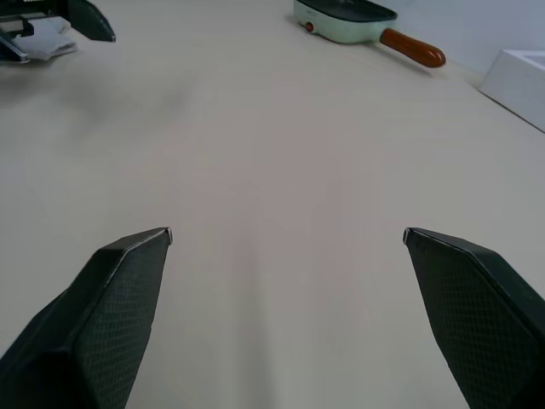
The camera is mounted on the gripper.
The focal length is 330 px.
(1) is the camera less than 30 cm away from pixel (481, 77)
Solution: No
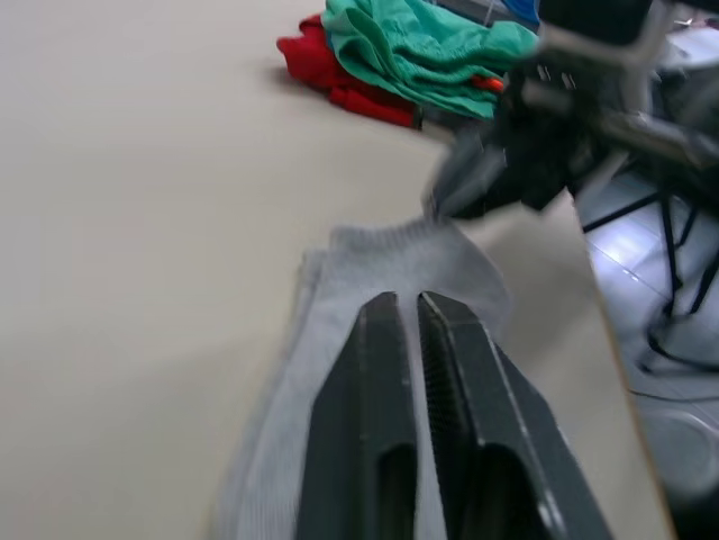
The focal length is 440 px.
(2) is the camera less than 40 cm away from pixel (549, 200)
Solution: Yes
